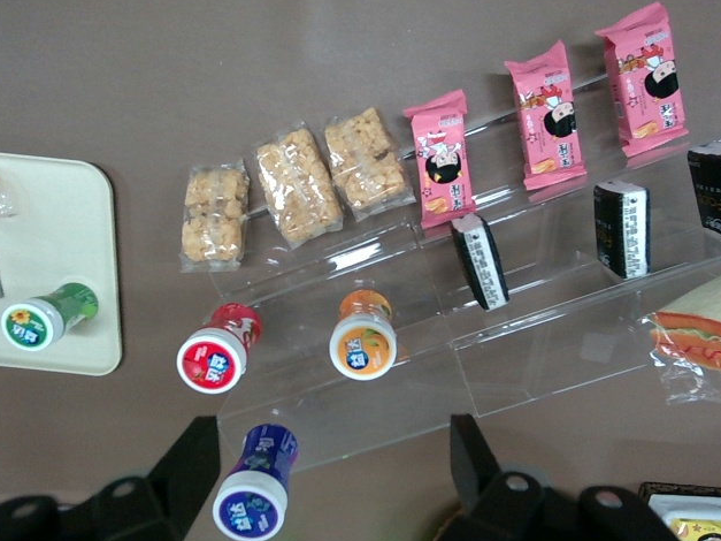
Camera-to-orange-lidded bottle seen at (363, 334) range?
35.7 cm
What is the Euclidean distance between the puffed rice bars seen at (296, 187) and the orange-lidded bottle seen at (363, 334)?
18.6 cm
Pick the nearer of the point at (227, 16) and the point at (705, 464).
the point at (227, 16)
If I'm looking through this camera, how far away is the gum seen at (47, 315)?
46.4 cm
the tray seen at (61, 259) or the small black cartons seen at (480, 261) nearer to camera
the small black cartons
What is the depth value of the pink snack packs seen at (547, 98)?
40.0 cm
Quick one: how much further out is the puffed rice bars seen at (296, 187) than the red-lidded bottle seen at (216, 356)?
9.2 cm
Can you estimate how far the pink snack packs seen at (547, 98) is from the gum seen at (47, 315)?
54.3 cm
